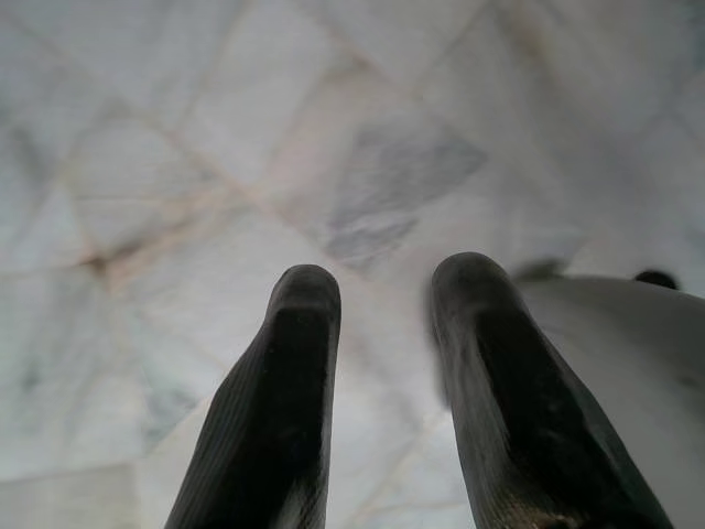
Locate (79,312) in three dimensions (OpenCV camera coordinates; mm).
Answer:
(-430, 77, 696)

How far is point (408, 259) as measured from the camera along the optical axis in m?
0.643

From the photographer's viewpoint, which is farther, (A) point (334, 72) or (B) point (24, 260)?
(B) point (24, 260)

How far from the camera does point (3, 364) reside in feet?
2.367

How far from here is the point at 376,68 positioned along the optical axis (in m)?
0.627

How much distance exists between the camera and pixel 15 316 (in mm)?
715

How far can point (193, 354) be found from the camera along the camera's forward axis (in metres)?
0.681

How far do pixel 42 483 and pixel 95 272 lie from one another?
37.6 centimetres

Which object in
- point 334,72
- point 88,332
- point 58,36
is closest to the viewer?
point 334,72

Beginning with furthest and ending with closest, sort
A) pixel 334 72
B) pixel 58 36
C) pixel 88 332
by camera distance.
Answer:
1. pixel 58 36
2. pixel 88 332
3. pixel 334 72

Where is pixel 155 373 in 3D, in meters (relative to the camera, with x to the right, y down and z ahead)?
(-0.308, 0.170, 0.690)

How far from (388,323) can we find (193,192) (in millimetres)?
345

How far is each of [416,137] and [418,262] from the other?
0.177 meters

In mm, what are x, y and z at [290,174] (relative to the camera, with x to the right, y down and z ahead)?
(-94, -127, 646)

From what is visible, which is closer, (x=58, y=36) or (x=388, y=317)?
(x=388, y=317)

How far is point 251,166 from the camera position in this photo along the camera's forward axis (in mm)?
650

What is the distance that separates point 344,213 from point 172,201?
10.15 inches

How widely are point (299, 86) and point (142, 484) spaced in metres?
0.665

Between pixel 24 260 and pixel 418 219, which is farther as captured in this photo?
pixel 24 260

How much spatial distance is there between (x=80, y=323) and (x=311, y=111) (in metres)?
0.484

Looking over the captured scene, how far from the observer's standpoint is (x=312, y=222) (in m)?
0.649

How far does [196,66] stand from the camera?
659mm

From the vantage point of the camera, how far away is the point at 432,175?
2.070 feet
